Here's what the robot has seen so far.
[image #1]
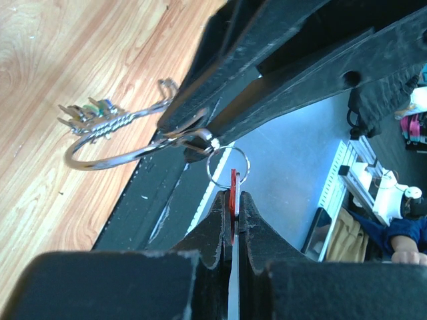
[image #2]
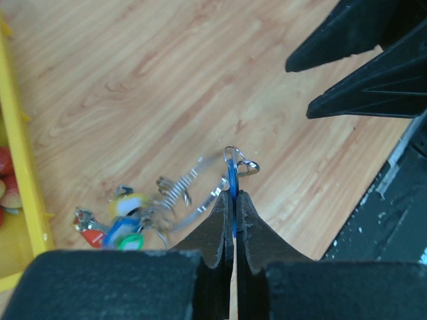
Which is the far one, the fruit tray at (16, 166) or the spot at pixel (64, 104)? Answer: Out of the fruit tray at (16, 166) and the spot at pixel (64, 104), the one further from the camera is the spot at pixel (64, 104).
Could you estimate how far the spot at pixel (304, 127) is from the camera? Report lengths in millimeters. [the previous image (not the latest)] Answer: The depth at the spot at pixel (304, 127) is 618 mm.
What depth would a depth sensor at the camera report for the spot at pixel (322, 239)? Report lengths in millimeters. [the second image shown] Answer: From the lens, the spot at pixel (322, 239) is about 385 mm away.
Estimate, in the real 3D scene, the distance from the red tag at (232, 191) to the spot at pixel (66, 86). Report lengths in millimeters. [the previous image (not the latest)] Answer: The spot at pixel (66, 86) lies at a distance from the red tag at (232, 191) of about 268 mm.
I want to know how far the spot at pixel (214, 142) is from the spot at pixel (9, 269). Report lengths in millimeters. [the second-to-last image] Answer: As the crow flies, the spot at pixel (214, 142) to the spot at pixel (9, 269) is 295 mm.
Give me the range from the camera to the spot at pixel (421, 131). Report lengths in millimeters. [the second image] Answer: From the look of it, the spot at pixel (421, 131) is 435 mm from the camera.
